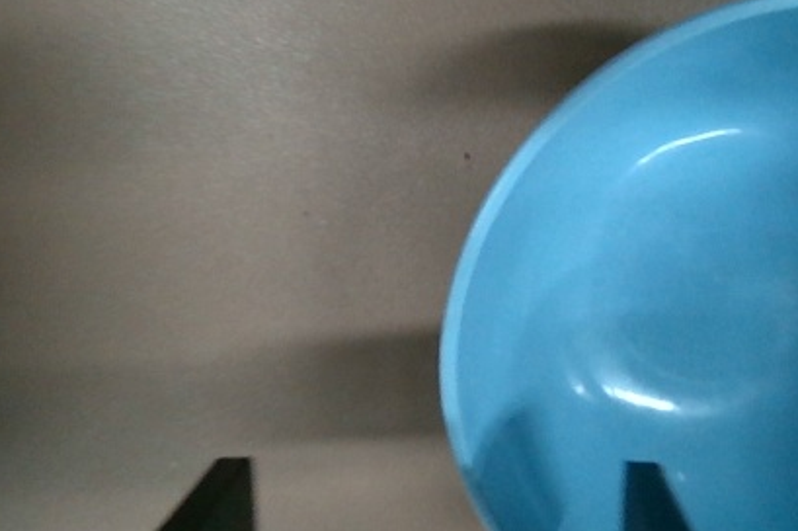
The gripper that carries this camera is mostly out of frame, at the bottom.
Prompt: The blue bowl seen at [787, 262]: left or right of the hand?
Response: Easy: right.

Prompt: how far forward along the gripper's axis is the blue bowl relative to the finger tips
Report lengths in centimetres.
Response: About 1.8 centimeters.

